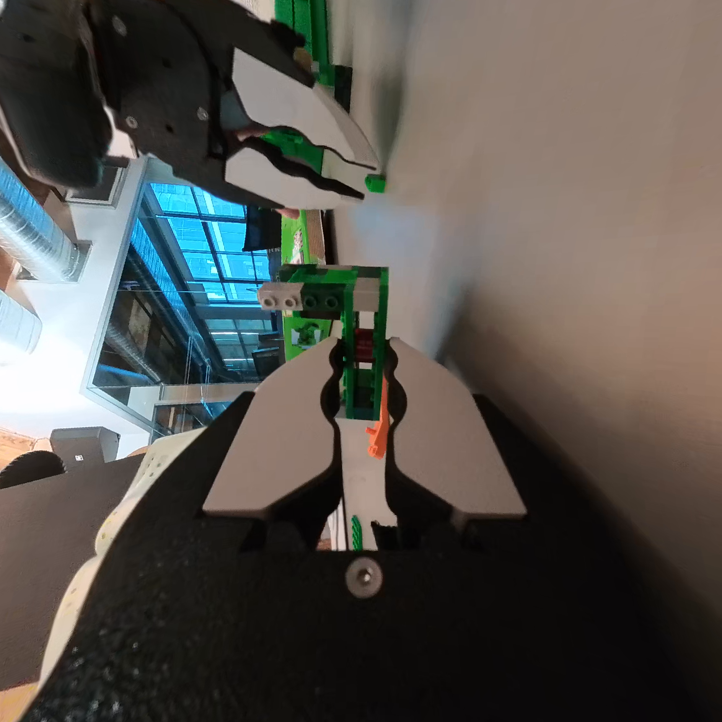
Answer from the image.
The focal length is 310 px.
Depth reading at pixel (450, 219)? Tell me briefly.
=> Estimated at 5.1 inches.
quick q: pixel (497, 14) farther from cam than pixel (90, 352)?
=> no
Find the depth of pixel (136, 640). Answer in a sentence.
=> Pixel (136, 640) sits about 1.7 inches away.
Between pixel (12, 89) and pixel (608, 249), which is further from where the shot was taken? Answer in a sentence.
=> Pixel (12, 89), it's more distant.
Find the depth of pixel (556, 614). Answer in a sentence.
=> Its depth is about 1.8 inches.
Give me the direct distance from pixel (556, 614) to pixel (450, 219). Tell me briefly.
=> ~5.0 inches
